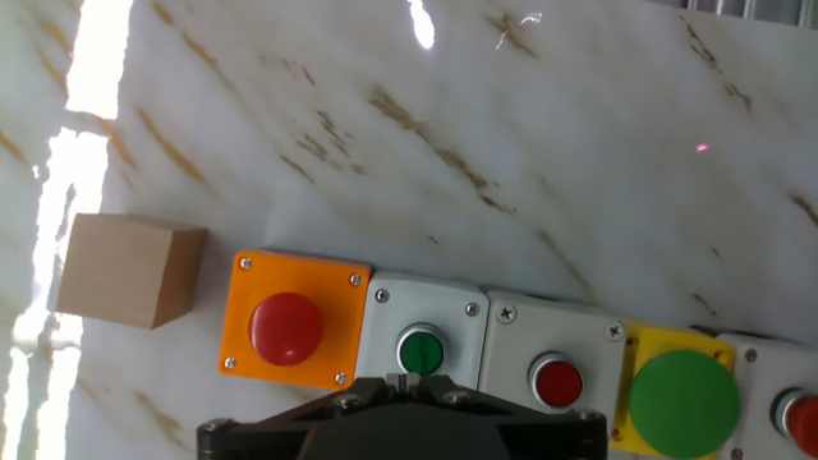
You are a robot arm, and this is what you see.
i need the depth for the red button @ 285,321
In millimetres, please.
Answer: 309
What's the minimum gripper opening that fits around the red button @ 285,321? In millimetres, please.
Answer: 38
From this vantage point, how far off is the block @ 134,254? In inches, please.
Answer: 13.3
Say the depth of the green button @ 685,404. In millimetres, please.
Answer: 314
